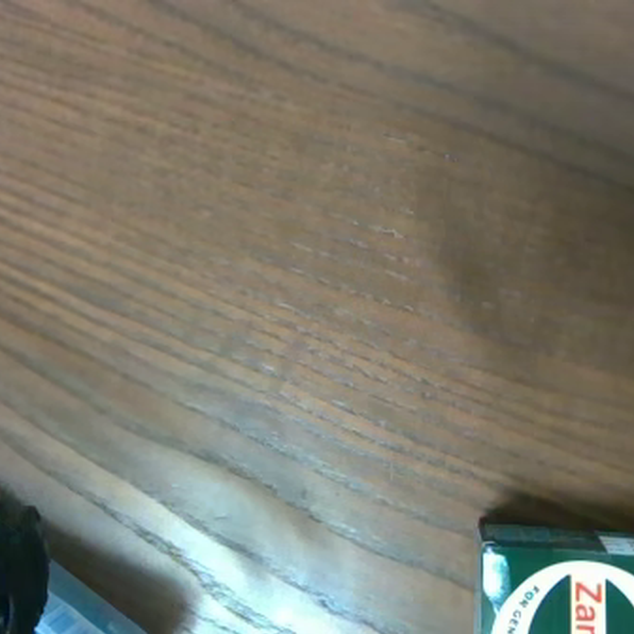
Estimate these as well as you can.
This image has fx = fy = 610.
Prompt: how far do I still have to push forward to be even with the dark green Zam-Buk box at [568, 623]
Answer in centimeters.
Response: Something like 6 centimeters.

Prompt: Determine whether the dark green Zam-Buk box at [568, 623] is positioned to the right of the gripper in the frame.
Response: Yes.

